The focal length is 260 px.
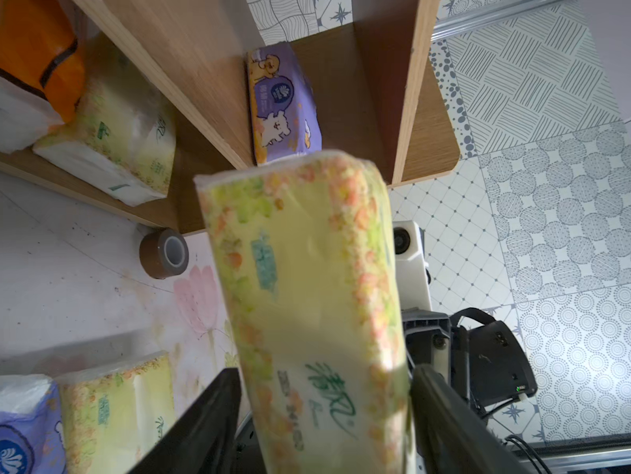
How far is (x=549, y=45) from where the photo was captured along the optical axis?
2.119 feet

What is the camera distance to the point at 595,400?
0.59 m

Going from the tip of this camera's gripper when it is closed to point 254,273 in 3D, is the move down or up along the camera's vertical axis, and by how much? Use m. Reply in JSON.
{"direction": "up", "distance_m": 0.038}

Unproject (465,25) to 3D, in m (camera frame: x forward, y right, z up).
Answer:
(0.675, 0.401, 0.527)

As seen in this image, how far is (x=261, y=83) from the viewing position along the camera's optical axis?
0.28m

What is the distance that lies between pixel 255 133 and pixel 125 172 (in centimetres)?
12.4

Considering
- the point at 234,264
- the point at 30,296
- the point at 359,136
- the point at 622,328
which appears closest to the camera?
the point at 234,264

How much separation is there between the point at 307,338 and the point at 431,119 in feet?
1.14

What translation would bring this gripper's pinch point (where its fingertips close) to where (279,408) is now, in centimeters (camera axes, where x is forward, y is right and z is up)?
(-0.9, -1.6, -0.3)

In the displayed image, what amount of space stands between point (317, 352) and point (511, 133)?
80.7 centimetres

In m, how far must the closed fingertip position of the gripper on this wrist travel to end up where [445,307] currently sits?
0.66

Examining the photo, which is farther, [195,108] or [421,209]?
[421,209]

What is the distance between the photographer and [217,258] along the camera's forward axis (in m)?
0.08

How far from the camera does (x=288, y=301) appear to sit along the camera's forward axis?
0.08 meters

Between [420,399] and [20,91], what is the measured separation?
255 millimetres

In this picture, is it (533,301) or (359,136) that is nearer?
(359,136)

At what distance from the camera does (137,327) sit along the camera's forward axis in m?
0.31

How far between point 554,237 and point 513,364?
581mm

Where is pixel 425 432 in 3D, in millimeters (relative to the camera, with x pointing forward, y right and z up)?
(85, 35, -59)

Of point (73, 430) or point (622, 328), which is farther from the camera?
point (622, 328)

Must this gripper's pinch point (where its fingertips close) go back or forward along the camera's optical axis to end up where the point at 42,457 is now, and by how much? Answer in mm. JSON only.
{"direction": "forward", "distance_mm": 78}

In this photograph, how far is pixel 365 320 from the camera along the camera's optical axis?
75 mm

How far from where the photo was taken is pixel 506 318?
632mm

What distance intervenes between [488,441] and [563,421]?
0.85m

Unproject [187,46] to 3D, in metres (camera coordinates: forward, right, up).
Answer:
(0.179, -0.086, 0.120)

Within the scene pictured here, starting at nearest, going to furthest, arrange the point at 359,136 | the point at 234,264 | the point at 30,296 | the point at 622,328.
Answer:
the point at 234,264 → the point at 30,296 → the point at 359,136 → the point at 622,328

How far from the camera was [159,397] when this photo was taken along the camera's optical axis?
0.26m
